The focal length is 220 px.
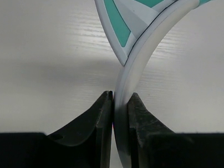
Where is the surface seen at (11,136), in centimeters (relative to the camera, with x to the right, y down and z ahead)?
(-1.6, 0.8, 3.6)

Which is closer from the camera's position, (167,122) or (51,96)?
(51,96)

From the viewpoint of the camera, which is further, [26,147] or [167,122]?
[167,122]

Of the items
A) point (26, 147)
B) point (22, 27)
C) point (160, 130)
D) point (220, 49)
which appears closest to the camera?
point (26, 147)

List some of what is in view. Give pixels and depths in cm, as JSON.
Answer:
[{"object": "headphones", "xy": [141, 47], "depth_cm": 11.8}]

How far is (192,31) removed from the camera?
0.345 metres

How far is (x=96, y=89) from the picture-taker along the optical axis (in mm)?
306

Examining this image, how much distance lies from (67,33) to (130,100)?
0.647 feet

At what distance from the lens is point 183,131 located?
347mm

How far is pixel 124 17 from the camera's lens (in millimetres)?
118

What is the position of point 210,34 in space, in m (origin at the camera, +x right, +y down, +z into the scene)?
(0.169, -0.085, 0.355)

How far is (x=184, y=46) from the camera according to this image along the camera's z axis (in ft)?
1.122

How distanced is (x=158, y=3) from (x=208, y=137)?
101 millimetres

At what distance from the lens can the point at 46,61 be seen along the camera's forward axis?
0.939ft

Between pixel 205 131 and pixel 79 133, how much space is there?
33.2 centimetres

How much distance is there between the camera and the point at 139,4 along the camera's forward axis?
0.117m

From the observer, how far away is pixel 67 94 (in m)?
0.295
